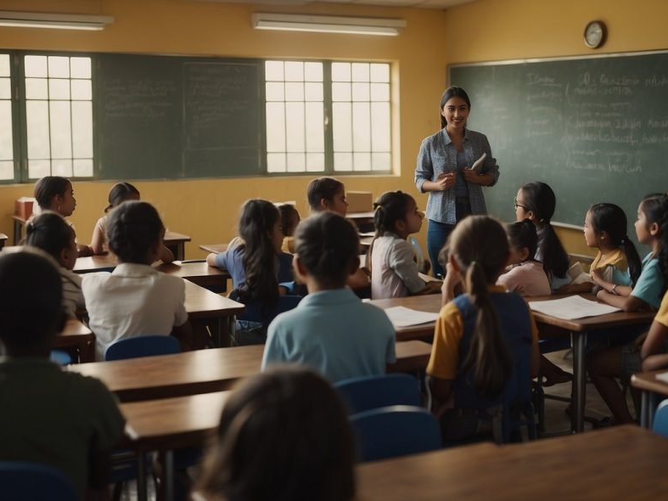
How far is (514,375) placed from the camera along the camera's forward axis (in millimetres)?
2838

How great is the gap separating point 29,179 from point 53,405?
598 cm

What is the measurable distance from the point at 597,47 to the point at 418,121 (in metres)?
2.34

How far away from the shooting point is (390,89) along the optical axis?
29.1ft

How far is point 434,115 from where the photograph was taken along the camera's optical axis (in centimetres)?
896

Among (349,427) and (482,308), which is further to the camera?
(482,308)

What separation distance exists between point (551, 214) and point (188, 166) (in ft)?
13.8

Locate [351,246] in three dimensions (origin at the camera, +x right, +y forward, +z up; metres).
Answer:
(0.05, 2.55, 0.01)

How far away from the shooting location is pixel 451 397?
9.28ft

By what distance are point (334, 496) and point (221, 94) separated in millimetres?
7161

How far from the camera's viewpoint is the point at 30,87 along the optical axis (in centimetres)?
732

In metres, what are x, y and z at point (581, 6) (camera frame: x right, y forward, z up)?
(1.92, 7.01, 1.89)

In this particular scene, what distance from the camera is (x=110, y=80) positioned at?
752cm

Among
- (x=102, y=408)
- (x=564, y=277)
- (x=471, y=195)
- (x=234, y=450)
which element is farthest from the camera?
(x=471, y=195)

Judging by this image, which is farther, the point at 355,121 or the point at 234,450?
the point at 355,121

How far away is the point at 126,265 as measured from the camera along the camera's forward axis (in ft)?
10.6

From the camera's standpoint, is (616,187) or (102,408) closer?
(102,408)

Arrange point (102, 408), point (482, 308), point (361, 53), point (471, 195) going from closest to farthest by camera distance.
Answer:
1. point (102, 408)
2. point (482, 308)
3. point (471, 195)
4. point (361, 53)

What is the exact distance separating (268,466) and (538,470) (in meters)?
0.92

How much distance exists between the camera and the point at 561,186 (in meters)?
7.32

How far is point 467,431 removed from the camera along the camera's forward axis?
283 cm

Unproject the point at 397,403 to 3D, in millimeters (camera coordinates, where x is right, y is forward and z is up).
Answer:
(160, 2267, -387)

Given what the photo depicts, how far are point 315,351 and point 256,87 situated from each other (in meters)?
6.06
